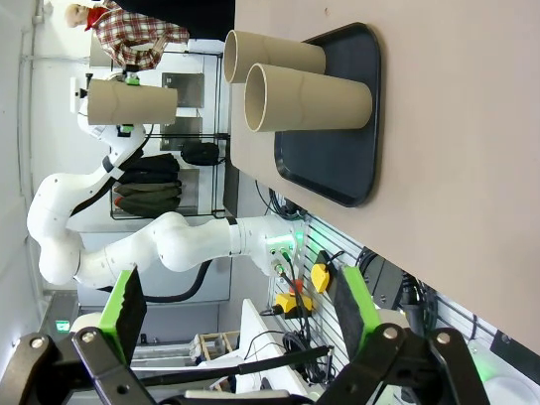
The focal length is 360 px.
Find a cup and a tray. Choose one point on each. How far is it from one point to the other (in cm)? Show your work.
Cup: pixel (284, 99), depth ≈ 40.7 cm
Tray: pixel (331, 162), depth ≈ 56.4 cm
Gap in the image plane ≈ 12.0 cm
Depth gap = 56.4 - 40.7 = 15.7 cm
Distance = √(gap in the image plane² + depth gap²) = √(12.0² + 15.7²) = 19.8 cm
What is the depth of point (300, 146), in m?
0.68
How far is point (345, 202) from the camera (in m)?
0.50
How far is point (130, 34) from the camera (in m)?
2.12
